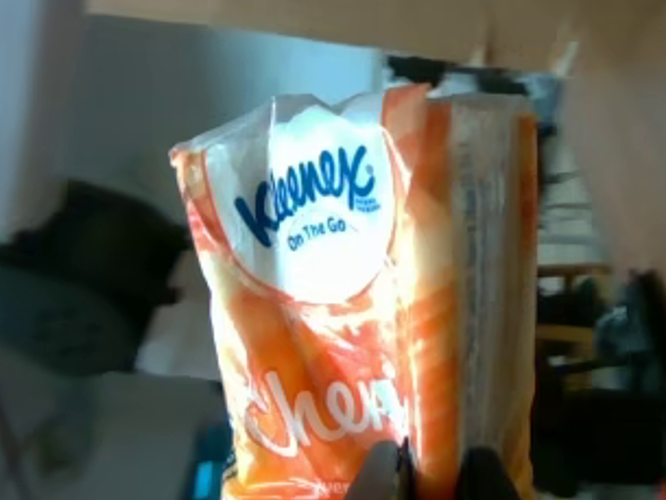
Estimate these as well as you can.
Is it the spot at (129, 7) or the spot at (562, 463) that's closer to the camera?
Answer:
The spot at (562, 463)
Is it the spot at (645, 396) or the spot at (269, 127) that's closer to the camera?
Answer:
The spot at (269, 127)
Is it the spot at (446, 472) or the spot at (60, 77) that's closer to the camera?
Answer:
The spot at (446, 472)
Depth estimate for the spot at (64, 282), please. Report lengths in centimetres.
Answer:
34.9 centimeters
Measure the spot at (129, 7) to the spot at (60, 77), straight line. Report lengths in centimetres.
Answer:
60.9 centimeters
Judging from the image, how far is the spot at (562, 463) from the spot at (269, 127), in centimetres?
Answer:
43.5 centimeters
